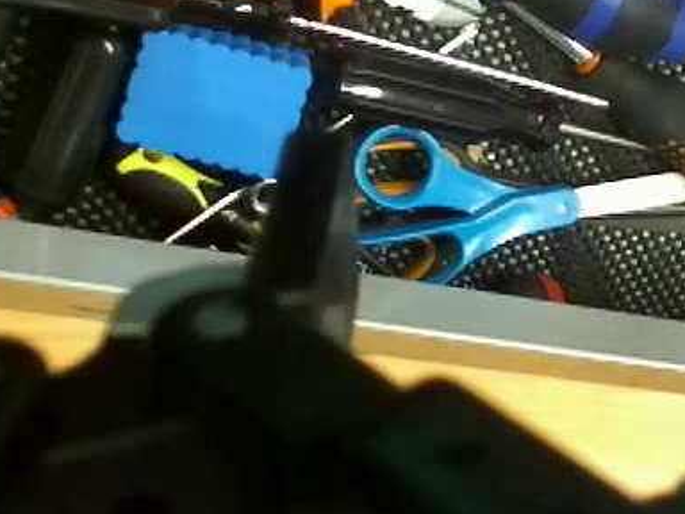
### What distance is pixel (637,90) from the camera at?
Pixel (637,90) appears at a camera distance of 49.5 cm.

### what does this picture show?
a close view into a drawer of assorted tools and odds and ends, with a dark, blurry gripper in the foreground.

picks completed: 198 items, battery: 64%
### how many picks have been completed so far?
198 items

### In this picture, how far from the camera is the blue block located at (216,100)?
Relative to the camera, the blue block located at (216,100) sits at a depth of 44.6 cm.

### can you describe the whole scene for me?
an open drawer with a bumpy black liner holds a jumble of hand tools and other bits, some with bright handles. a grey drawer edge and a light wood surface run across the lower part, and a dark, out-of-focus gripper covers much of the bottom.

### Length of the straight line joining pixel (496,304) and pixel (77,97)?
The direct distance between pixel (496,304) and pixel (77,97) works out to 16.8 cm.

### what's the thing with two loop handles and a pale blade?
a pair of scissors

